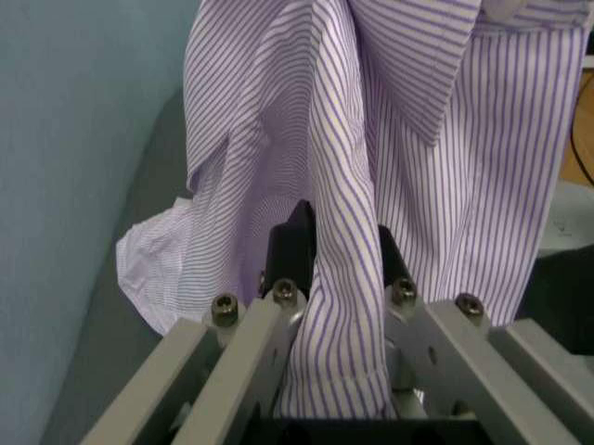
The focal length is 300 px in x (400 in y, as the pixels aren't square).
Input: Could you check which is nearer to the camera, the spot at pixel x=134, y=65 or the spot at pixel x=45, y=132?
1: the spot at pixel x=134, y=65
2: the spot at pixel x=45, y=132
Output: 2
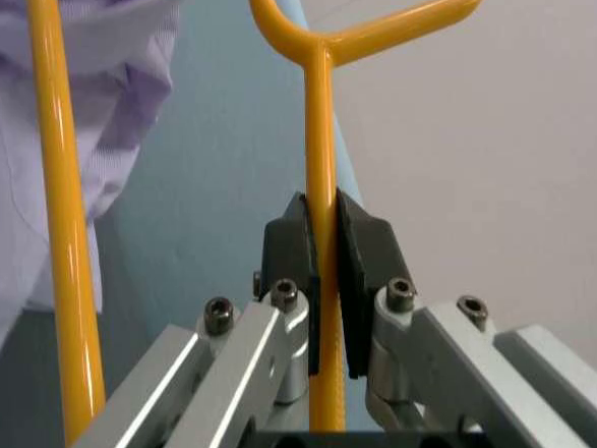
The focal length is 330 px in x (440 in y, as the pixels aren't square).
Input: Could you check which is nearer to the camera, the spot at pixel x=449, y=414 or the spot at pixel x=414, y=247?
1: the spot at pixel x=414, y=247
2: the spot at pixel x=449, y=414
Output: 2
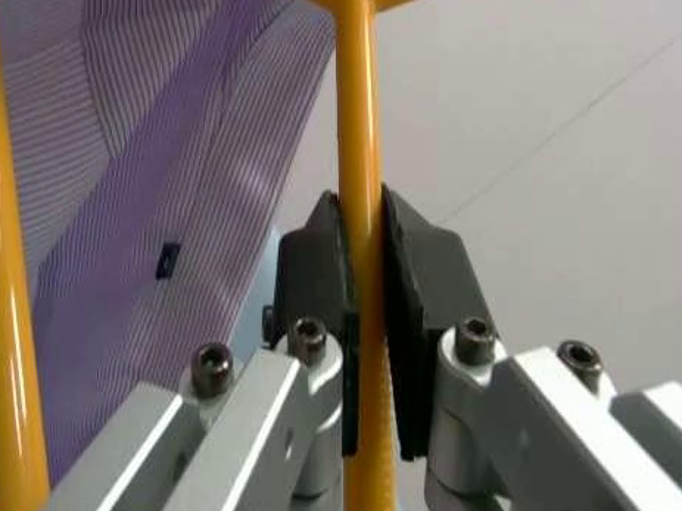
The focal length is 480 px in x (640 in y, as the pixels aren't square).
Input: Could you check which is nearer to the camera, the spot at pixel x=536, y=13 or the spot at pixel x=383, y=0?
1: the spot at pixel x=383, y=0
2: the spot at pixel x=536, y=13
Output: 1
